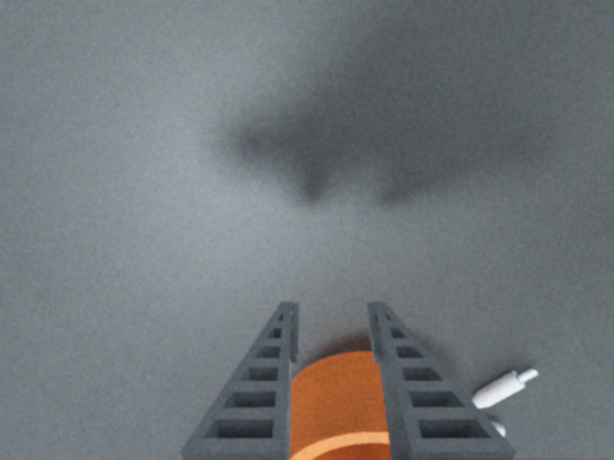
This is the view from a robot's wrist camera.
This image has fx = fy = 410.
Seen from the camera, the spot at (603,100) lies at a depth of 15.7 cm.
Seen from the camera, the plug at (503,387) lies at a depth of 24.1 cm.
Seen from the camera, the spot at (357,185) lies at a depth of 17.7 cm.
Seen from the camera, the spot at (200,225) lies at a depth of 18.9 cm.
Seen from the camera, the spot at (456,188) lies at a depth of 17.8 cm.
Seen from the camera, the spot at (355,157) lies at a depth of 17.0 cm.
